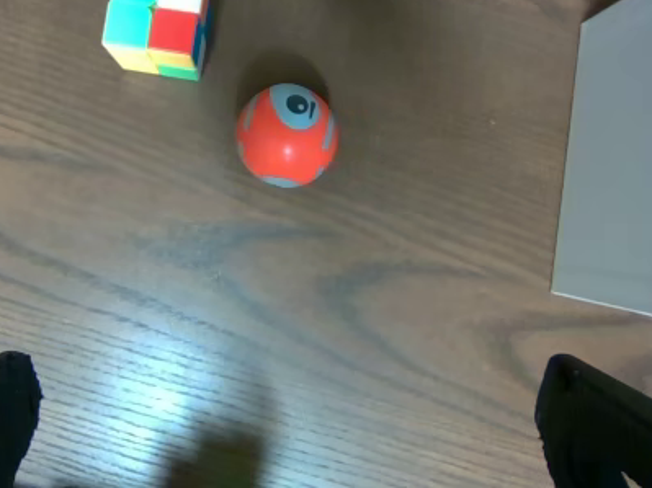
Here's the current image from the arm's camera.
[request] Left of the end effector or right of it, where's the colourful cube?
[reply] Left
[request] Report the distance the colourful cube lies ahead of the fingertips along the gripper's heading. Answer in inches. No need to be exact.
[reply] About 9 inches
